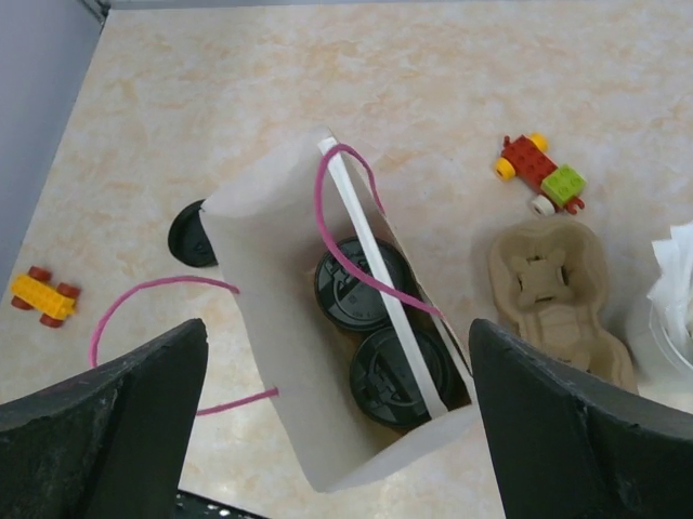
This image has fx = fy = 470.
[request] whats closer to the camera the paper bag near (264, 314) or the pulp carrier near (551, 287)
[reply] The paper bag
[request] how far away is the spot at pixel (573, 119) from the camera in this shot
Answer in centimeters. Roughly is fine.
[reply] 56 cm
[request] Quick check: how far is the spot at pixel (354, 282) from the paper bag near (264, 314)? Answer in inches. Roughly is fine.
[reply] 4 in
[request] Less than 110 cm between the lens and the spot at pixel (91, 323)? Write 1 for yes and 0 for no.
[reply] 1
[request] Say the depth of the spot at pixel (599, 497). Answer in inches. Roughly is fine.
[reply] 3 in
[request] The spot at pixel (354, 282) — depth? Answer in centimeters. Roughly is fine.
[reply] 42 cm
